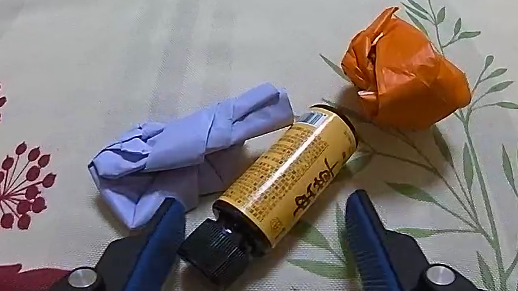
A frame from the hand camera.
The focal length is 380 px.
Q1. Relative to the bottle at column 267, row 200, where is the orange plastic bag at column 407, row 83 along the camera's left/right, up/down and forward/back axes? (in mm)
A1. 46 to the right, 35 up, 10 forward

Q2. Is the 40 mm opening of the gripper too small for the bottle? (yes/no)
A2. No

